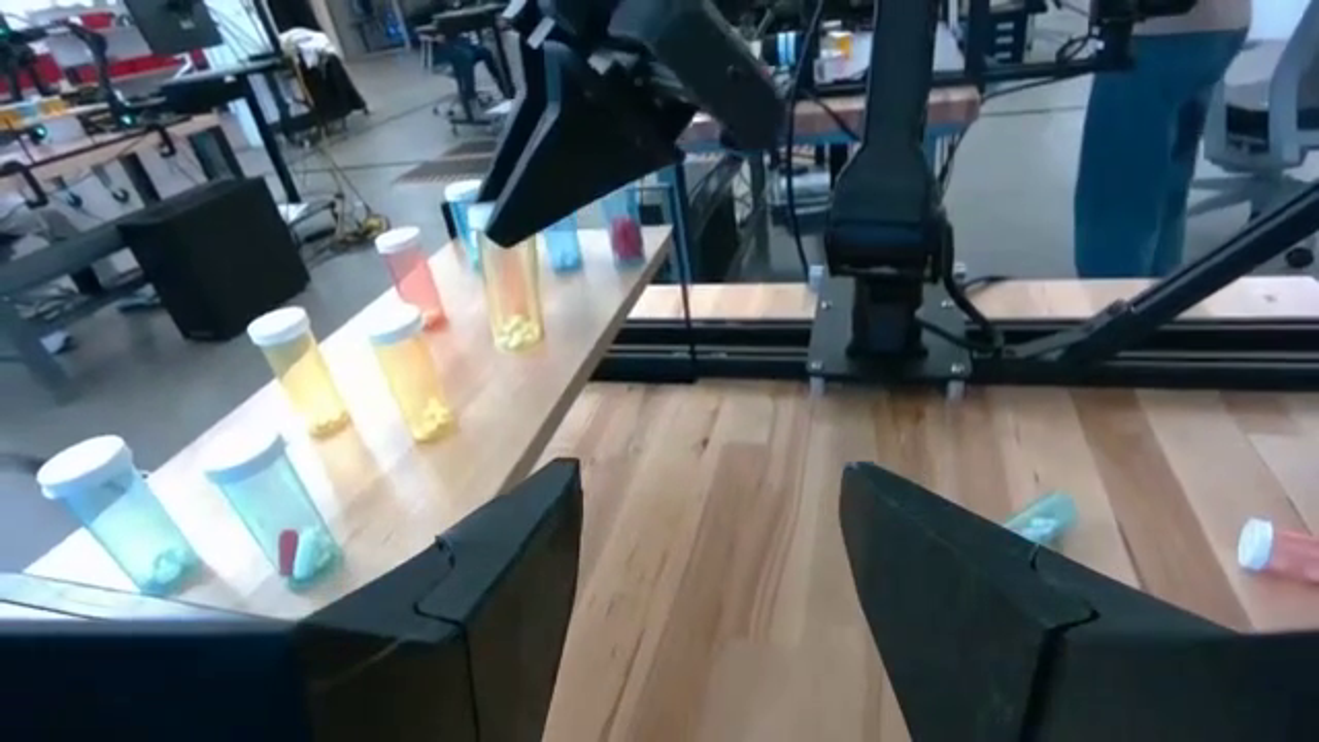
Need the yellow bottle at pixel (x=400, y=349)'s length. No need to be exact. Answer in a sentence. Lengthwise, the yellow bottle at pixel (x=400, y=349) comes in at around 7 cm.
